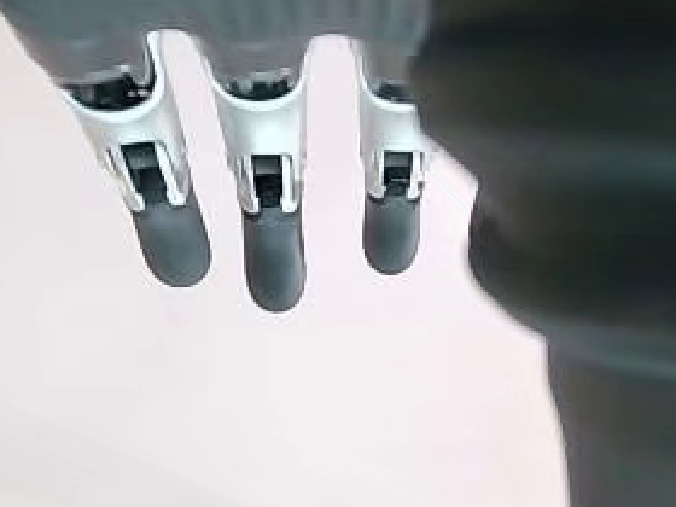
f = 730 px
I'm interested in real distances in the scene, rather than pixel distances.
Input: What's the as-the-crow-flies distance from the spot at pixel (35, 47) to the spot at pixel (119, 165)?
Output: 2.3 inches
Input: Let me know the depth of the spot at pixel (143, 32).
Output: 3.1 inches
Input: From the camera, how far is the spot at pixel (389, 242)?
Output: 7.5 inches
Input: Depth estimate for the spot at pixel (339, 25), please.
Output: 2.8 inches
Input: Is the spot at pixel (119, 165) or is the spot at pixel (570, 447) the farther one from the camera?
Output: the spot at pixel (119, 165)
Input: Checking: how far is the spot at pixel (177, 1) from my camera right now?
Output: 2.9 inches
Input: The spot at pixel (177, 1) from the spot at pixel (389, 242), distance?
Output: 4.8 inches
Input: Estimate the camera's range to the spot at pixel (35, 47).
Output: 3.5 inches
